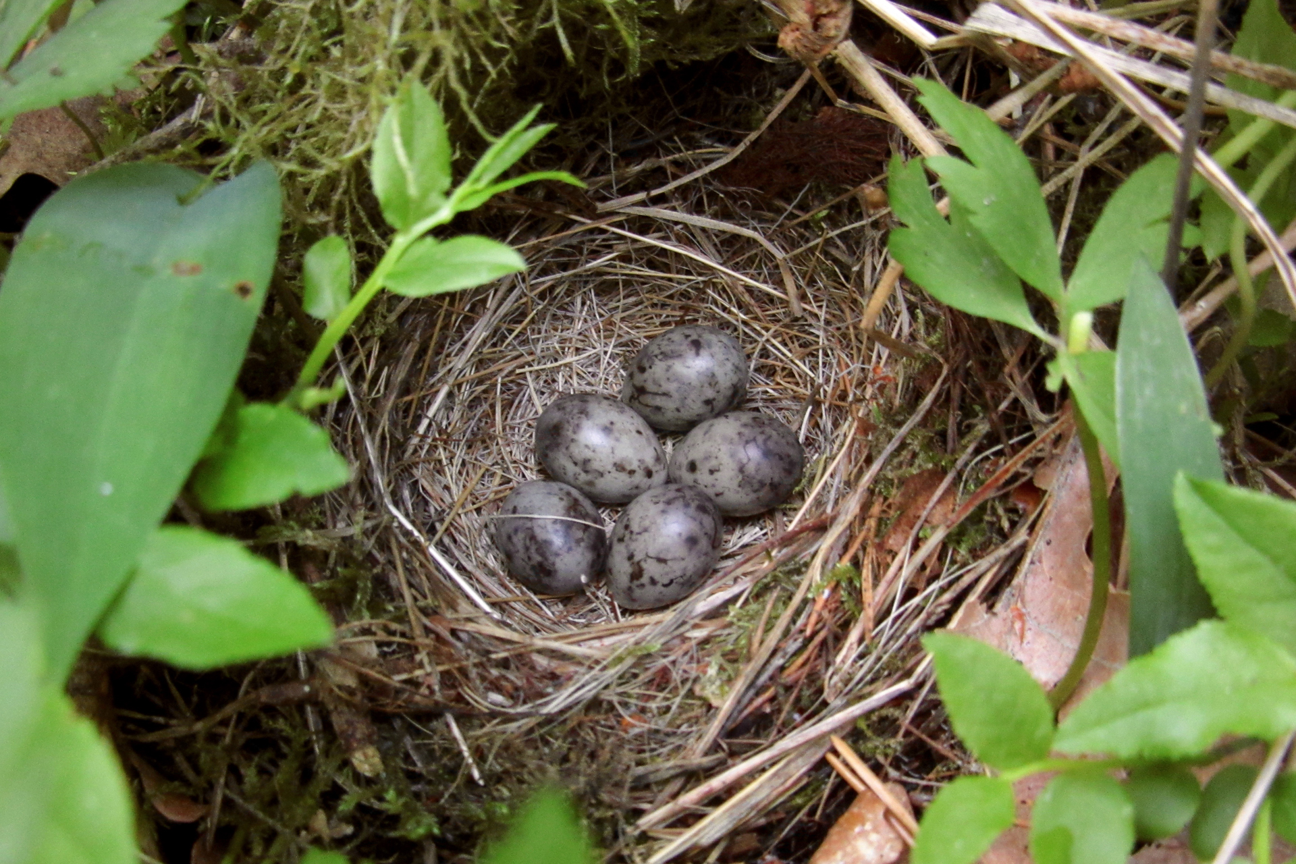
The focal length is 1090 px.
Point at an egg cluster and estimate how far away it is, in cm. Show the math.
Pixel: (646, 476)
Opposite edges: (521, 582), (746, 380)
Span in pixels = sqrt((746 - 521)^2 + (582 - 380)^2) = 302 px
True span ≈ 4.2 cm
Depth = focal length * true span / span in pixels = 1090 * 4.2 / 302 = 15.2 cm
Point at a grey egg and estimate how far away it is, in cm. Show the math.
Pixel: (599, 448)
Opposite edges: (538, 420), (665, 480)
Span in pixels = sqrt((665 - 538)^2 + (480 - 420)^2) = 140 px
True span ≈ 2.0 cm
Depth = focal length * true span / span in pixels = 1090 * 2.0 / 140 = 15.6 cm
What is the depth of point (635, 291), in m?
0.17
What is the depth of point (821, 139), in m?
0.14
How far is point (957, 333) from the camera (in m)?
0.13
